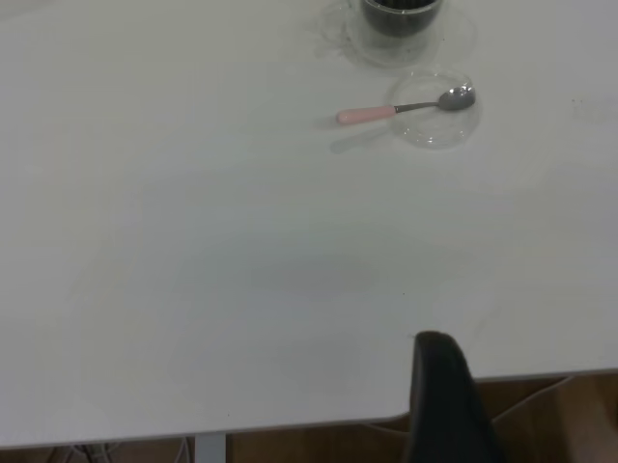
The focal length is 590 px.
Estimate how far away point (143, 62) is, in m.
0.600
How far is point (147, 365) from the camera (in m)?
0.469
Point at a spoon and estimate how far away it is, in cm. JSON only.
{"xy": [458, 98], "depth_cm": 57.0}
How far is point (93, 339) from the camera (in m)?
0.478
